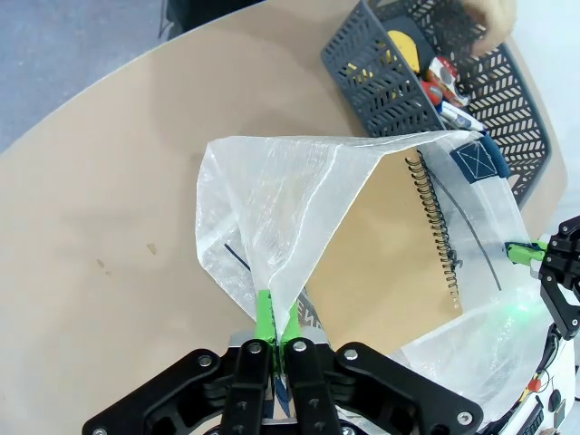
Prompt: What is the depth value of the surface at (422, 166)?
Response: 0.28 metres

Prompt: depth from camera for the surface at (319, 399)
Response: 0.08 metres

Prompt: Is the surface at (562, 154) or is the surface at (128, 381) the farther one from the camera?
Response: the surface at (562, 154)

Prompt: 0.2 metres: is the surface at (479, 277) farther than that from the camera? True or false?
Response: true

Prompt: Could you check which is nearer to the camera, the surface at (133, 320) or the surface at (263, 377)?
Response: the surface at (263, 377)

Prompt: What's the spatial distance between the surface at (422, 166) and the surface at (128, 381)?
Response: 0.38 metres

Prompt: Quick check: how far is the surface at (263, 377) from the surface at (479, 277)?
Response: 0.31 metres

